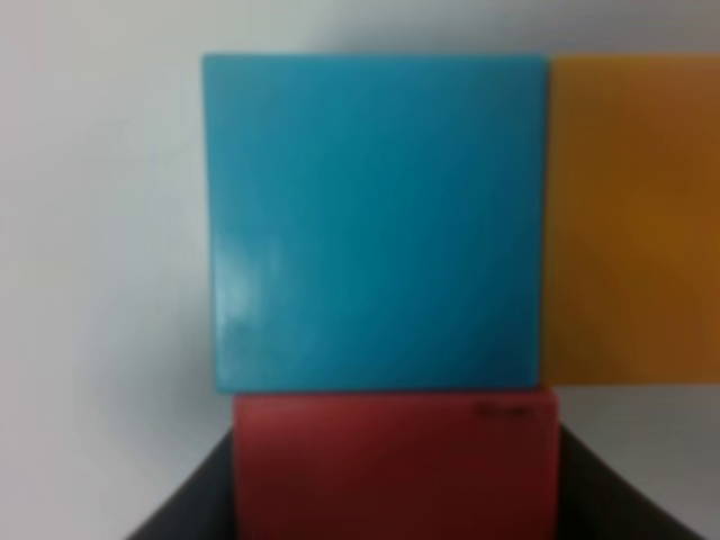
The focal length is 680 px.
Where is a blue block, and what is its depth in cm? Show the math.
Location: (376, 180)
Opposite edges: (375, 56), (375, 389)
Apparent span = 389 - 56 = 333 px
True span: about 4.7 cm
Distance = focal length * true span / apparent span = 680 * 4.7 / 333 = 9.6 cm
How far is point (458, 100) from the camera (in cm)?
9.2
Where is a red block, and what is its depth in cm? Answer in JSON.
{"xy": [351, 466], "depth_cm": 10.0}
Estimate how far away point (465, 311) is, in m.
0.098
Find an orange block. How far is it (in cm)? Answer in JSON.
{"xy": [631, 315], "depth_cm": 10.3}
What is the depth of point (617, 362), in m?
0.104
